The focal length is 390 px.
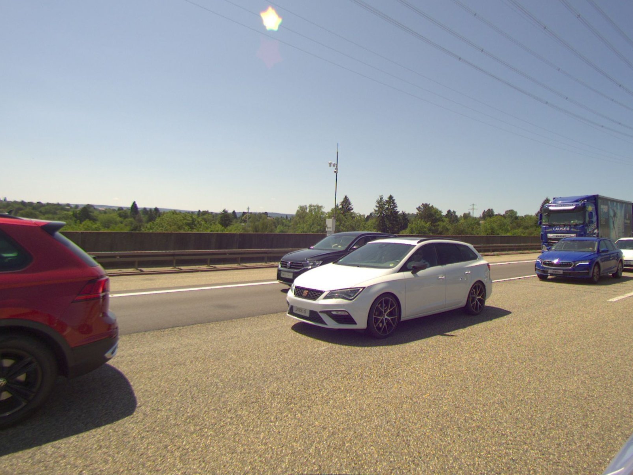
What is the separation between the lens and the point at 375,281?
5.62 m

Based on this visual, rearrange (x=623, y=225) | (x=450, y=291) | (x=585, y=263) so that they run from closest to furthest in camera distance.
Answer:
(x=450, y=291)
(x=585, y=263)
(x=623, y=225)

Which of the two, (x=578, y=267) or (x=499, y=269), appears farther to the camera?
(x=499, y=269)

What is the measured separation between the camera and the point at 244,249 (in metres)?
17.9

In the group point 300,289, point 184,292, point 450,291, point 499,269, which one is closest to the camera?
point 300,289

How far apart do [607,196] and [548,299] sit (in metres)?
19.2

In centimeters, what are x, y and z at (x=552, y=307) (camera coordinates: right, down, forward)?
(487, 139, 790)

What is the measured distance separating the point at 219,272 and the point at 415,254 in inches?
383

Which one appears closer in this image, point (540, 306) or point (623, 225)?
point (540, 306)

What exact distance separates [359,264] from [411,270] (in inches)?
32.8

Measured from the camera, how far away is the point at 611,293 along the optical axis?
9.73 meters

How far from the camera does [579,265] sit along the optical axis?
39.1 feet

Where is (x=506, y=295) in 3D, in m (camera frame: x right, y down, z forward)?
(4.73, 1.39, 9.60)

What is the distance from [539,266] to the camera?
1319 cm

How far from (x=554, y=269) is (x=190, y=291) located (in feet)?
36.6

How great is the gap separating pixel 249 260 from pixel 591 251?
1331 centimetres

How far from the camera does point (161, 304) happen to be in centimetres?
818

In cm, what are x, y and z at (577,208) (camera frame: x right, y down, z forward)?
(1504, -159, 2197)

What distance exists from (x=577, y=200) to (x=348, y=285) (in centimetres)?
2243

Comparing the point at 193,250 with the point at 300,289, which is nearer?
the point at 300,289

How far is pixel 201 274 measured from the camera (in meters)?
14.3

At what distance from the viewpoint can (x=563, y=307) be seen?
7.92 meters

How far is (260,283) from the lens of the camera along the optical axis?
39.5 ft
